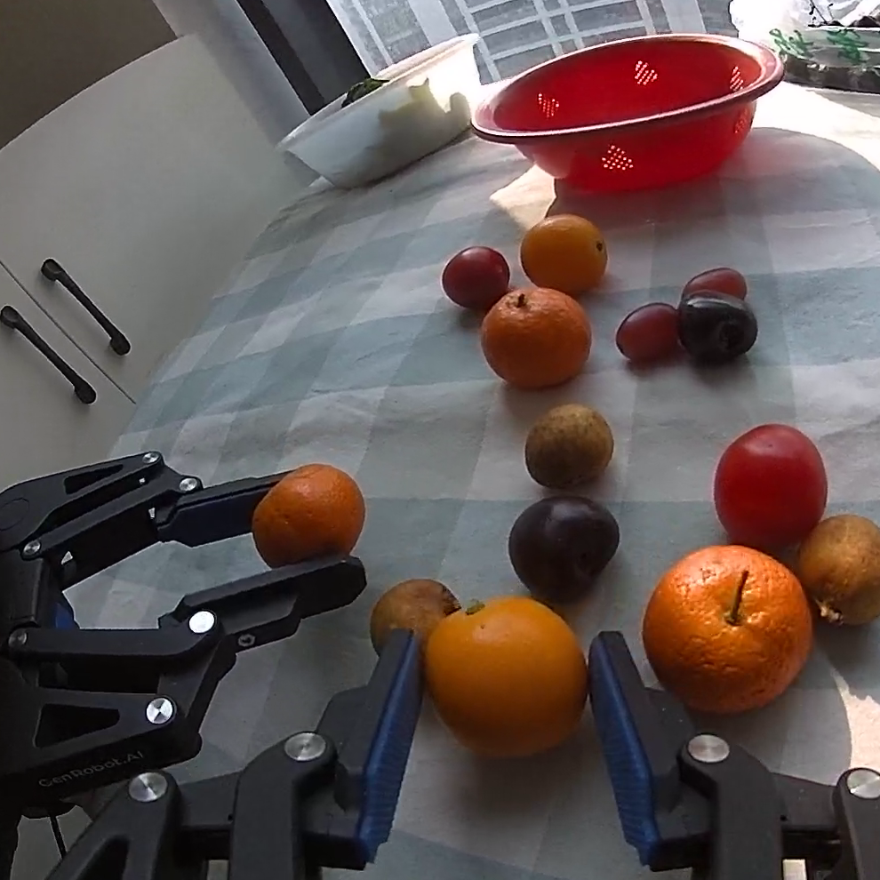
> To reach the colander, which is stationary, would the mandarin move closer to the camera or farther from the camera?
Farther.
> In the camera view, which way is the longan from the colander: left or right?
Left.
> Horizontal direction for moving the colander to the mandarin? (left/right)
Left.
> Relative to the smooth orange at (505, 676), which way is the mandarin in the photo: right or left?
Left.
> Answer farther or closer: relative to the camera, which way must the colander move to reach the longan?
Closer.
